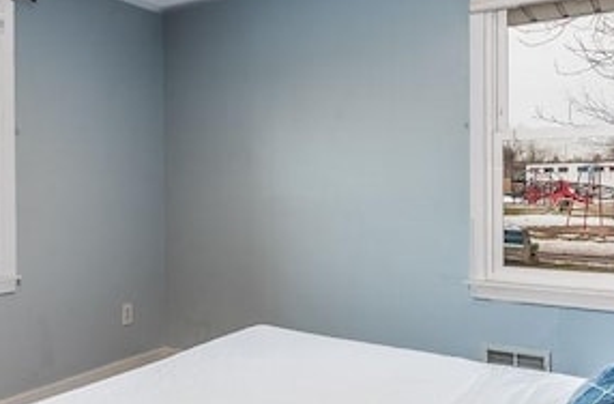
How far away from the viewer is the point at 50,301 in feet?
10.6

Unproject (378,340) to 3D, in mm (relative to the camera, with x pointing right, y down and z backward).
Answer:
(354, 728, -3296)

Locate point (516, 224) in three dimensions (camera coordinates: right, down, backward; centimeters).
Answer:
(98, 11, -309)

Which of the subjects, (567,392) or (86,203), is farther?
(86,203)

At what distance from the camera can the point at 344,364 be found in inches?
87.6

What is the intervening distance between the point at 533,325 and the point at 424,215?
70 centimetres

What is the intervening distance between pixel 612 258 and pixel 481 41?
1.15 m

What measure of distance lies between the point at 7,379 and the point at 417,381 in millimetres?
2147

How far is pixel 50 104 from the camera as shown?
3.20 meters

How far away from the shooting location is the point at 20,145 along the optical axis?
3043 millimetres

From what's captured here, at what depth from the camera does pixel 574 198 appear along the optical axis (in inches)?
117

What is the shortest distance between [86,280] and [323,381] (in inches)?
76.8

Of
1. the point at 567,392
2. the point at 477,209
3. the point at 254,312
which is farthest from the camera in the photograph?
the point at 254,312

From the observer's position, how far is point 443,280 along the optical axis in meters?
3.14

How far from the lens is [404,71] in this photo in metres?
3.21

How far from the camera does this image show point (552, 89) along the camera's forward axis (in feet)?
9.81

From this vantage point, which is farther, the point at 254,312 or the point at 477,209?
the point at 254,312

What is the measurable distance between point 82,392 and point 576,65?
99.5 inches

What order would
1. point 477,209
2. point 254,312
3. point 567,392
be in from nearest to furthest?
1. point 567,392
2. point 477,209
3. point 254,312

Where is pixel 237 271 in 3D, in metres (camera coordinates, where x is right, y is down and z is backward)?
(-0.45, 0.43, -3.72)

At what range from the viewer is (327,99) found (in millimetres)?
3418

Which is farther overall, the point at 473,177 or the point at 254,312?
the point at 254,312

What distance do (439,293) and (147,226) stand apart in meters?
1.86
